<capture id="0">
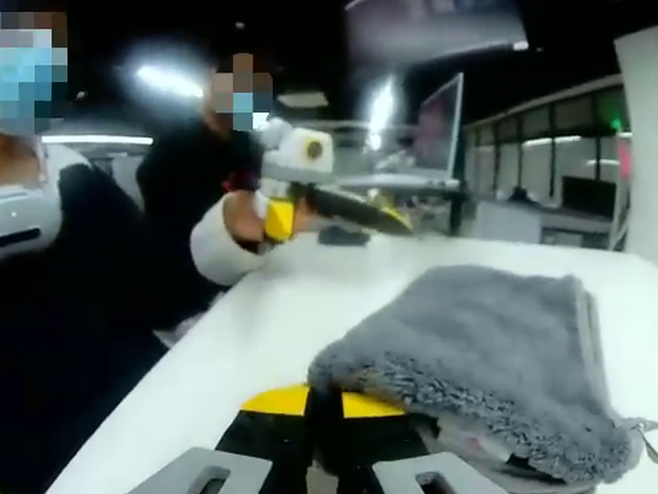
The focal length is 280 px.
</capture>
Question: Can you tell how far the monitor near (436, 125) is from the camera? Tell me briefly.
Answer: 64.1 centimeters, roughly.

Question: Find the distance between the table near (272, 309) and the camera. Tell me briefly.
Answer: Maybe 29.5 centimeters.

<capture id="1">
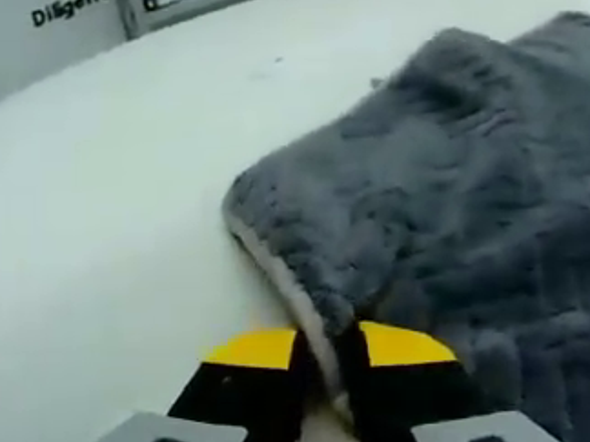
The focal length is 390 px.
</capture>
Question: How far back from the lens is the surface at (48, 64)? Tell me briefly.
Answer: That's 192.2 centimeters.

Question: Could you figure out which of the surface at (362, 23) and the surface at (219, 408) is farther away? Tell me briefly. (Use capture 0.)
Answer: Probably the surface at (362, 23).

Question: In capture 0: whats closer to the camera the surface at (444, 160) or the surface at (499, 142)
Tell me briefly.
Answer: The surface at (444, 160), I think.

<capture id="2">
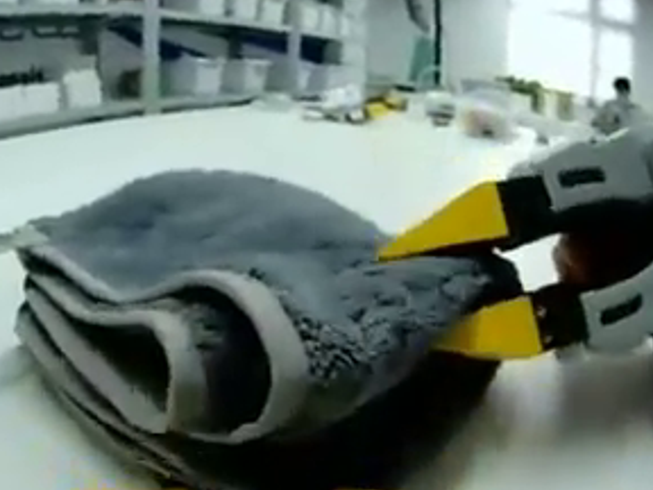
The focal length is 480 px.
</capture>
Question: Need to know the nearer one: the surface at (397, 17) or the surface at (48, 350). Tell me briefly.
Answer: The surface at (48, 350) is the nearer one.

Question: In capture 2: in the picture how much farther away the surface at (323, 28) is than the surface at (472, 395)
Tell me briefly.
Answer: The surface at (323, 28) is farther by 390.8 centimeters.

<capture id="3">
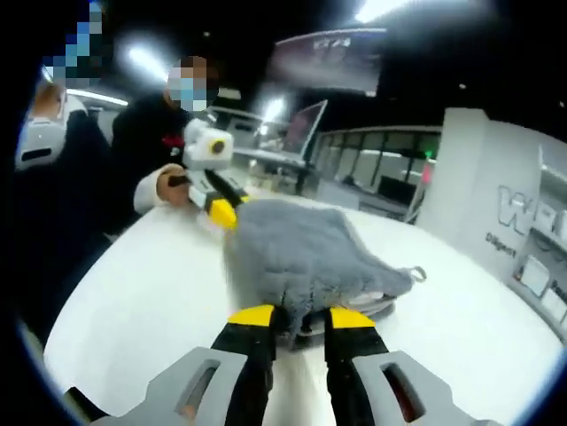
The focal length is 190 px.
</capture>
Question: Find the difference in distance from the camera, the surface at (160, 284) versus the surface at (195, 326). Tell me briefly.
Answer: Roughly 2.3 centimeters.

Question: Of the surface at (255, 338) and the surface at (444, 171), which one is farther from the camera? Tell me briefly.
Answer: The surface at (444, 171).

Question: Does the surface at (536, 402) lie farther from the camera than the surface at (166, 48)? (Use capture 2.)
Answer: No.

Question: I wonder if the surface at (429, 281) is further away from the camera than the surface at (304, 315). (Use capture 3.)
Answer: Yes.

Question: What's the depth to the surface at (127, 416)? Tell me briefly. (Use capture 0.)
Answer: Depth: 12.3 centimeters.

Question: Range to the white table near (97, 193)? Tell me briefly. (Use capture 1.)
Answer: About 25.4 centimeters from the camera.

